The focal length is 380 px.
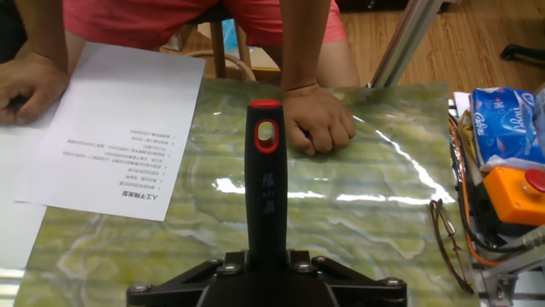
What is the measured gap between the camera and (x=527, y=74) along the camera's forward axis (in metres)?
1.93

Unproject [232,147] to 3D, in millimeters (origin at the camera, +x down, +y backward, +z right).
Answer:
(-5, -613, -67)

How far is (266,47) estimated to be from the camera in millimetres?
873

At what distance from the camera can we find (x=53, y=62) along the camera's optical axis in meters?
0.61

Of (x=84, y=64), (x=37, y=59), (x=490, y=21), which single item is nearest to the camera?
(x=37, y=59)

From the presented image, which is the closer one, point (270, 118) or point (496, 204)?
point (270, 118)

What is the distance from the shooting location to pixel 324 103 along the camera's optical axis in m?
0.61

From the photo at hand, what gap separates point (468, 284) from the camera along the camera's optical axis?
527mm

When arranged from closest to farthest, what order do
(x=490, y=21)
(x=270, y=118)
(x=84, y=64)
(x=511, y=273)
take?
(x=270, y=118)
(x=511, y=273)
(x=84, y=64)
(x=490, y=21)

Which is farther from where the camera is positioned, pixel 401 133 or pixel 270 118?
pixel 401 133

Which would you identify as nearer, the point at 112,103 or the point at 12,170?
the point at 12,170

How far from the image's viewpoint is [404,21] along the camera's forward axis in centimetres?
52.2

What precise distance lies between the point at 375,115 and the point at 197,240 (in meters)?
0.35

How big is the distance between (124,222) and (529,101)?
0.63 meters

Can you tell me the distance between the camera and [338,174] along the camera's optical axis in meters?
0.60

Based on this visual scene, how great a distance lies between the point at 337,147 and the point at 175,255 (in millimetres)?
287

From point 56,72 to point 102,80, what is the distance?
0.222ft

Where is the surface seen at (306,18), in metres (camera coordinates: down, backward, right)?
(-0.191, -0.559, 0.045)

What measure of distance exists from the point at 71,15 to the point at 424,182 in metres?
0.69

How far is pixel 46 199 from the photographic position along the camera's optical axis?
0.55 meters

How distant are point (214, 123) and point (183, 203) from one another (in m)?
0.14

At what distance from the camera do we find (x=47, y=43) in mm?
603

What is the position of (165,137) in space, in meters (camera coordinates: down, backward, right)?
(-0.020, -0.611, -0.174)
